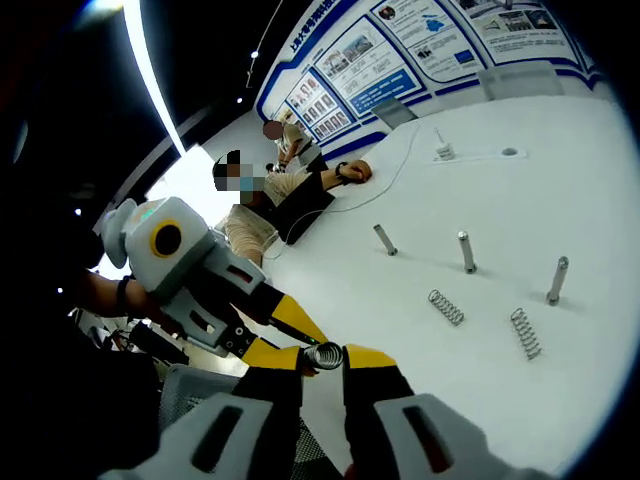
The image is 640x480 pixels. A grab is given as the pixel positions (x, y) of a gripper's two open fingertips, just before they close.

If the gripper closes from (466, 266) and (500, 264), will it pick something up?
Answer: No

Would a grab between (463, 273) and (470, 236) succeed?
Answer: Yes

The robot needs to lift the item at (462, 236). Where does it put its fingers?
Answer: [[452, 270], [480, 238]]

